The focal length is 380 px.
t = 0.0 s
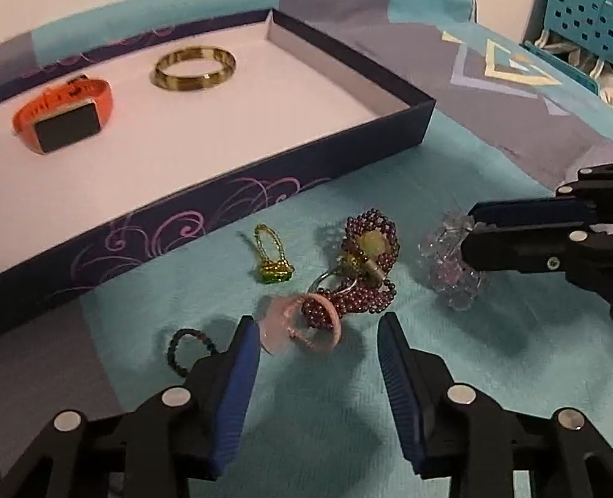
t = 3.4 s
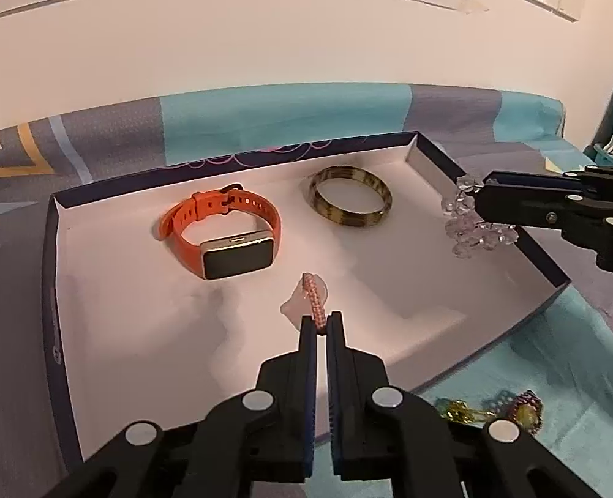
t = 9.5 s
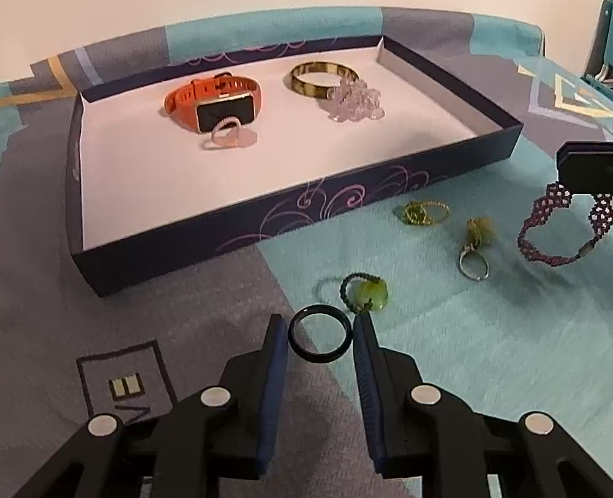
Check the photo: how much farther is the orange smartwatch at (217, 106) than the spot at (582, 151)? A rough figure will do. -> The gap is 11 cm.
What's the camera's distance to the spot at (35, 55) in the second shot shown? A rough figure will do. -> 20 cm, roughly.
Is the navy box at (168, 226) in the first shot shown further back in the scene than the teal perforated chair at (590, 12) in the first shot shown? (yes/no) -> no
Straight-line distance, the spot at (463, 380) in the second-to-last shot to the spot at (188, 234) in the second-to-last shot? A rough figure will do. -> roughly 19 cm
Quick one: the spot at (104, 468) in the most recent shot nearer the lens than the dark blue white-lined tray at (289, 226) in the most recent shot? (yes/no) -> yes
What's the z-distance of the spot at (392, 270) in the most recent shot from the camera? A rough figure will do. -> Maybe 18 cm.
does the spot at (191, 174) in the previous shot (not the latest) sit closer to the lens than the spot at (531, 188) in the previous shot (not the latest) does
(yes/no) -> no
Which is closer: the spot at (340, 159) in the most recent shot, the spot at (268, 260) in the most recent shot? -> The spot at (268, 260) in the most recent shot is nearer.
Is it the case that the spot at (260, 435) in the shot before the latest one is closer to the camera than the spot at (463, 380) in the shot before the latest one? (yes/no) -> yes
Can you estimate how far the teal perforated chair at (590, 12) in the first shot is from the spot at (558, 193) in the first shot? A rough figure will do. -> Around 77 cm, point to point.
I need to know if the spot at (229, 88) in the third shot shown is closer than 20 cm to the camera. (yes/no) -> no
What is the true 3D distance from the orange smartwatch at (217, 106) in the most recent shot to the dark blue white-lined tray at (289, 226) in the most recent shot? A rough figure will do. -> Estimated: 11 cm.
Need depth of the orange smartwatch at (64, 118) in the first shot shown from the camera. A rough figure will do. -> Its depth is about 17 cm.
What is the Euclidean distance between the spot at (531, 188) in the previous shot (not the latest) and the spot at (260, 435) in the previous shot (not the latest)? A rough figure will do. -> My estimate is 15 cm.
